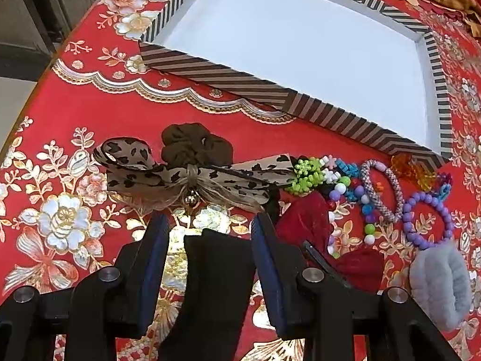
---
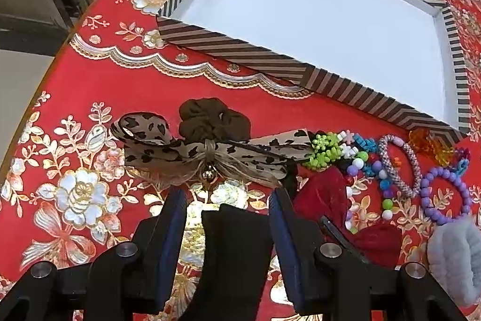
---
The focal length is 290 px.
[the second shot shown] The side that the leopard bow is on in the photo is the left.
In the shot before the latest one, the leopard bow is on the left.
